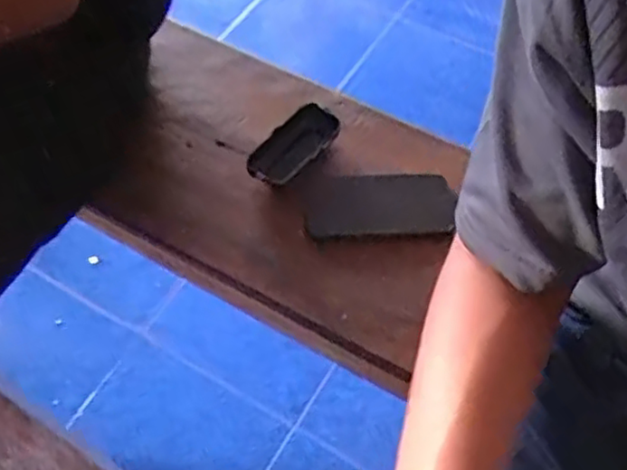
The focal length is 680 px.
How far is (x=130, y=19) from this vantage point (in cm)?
62.7

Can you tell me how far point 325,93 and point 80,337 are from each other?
2.014 feet

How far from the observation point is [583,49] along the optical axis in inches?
10.42

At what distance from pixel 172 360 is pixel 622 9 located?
94.7 centimetres

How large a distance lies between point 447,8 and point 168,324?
0.916 meters

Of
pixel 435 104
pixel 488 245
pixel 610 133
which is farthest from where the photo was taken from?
pixel 435 104

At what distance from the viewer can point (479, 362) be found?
337 millimetres

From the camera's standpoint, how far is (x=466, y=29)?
1.448 metres

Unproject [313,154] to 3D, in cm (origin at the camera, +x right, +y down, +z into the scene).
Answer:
(0.0, -8.4, 69.9)

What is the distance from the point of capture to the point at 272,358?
3.622ft

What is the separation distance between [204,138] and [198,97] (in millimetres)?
69

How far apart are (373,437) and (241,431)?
7.92 inches

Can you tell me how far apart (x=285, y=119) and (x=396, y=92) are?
2.358 ft

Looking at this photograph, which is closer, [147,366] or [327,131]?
[327,131]

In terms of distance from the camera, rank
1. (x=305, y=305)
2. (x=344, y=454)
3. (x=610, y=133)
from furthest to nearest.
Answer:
1. (x=344, y=454)
2. (x=305, y=305)
3. (x=610, y=133)

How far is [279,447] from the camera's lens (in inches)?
40.14

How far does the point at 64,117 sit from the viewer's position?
67.2 centimetres

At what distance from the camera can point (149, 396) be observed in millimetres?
1048

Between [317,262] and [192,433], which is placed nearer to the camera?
[317,262]

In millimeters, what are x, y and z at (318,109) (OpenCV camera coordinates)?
(6, -135, 730)

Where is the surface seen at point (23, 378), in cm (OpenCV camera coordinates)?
(-45.6, 22.5, 106.1)

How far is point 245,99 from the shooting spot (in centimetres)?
77.4

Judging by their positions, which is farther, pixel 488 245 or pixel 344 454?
pixel 344 454
